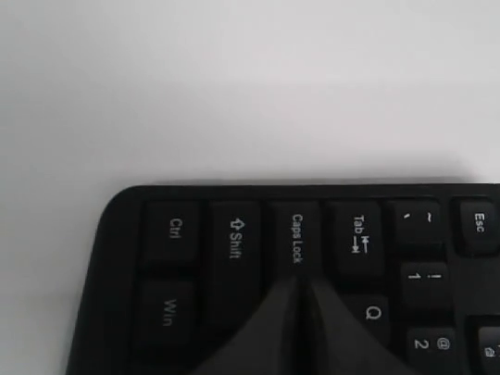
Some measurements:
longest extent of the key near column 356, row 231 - 1 in.
